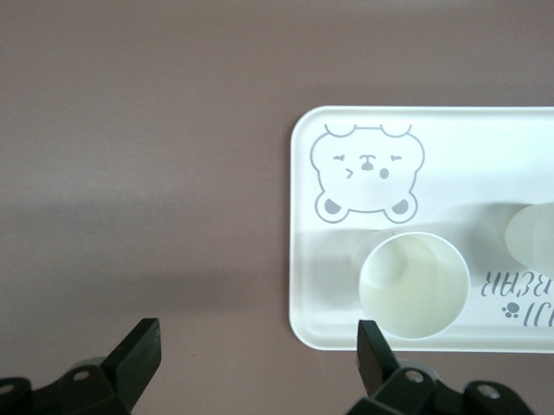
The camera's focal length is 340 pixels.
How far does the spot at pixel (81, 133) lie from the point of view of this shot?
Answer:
~0.313 m
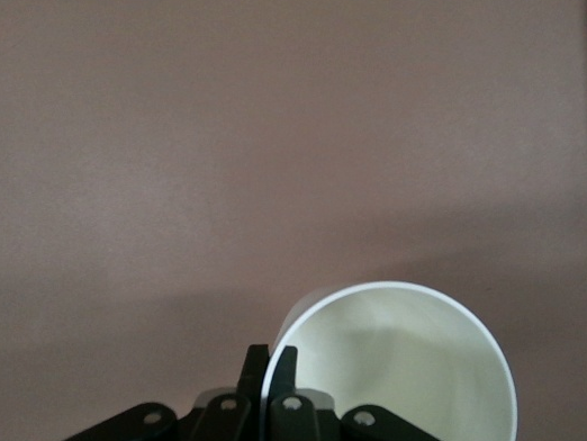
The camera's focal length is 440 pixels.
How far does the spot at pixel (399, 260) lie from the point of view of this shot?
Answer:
~0.324 m
